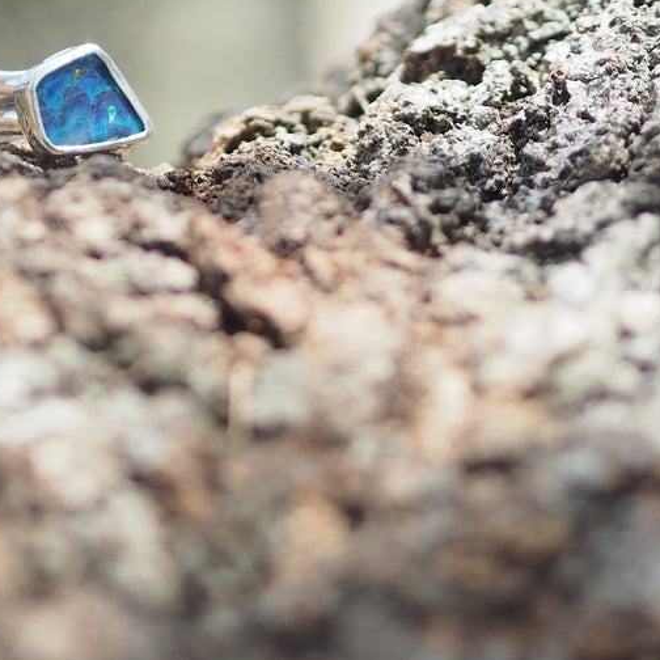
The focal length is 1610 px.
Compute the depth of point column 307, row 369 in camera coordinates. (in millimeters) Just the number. 116
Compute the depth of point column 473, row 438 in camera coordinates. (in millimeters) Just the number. 110
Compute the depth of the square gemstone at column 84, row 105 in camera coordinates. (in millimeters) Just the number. 167
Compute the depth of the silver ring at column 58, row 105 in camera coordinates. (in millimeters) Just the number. 165
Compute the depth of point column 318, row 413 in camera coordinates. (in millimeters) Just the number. 113
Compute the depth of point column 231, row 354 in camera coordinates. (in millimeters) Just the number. 118
